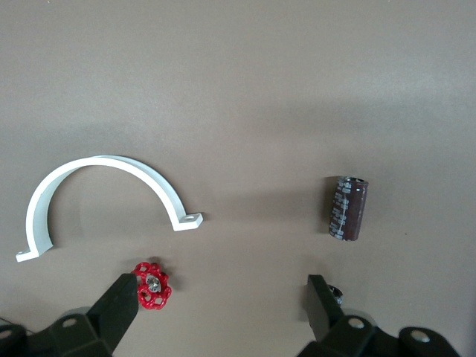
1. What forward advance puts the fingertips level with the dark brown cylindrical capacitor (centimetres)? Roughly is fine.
12 centimetres
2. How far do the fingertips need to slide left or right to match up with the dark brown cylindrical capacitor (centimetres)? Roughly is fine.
right 12 centimetres
